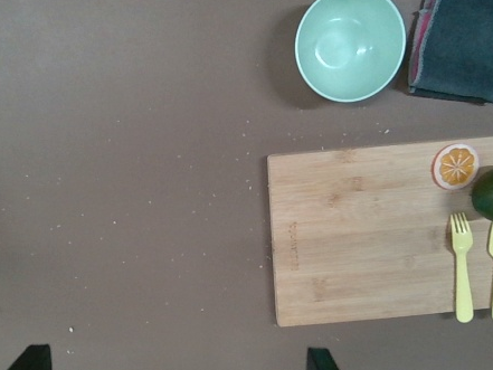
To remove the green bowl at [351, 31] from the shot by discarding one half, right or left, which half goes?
right
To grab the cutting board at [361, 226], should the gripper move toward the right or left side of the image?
right
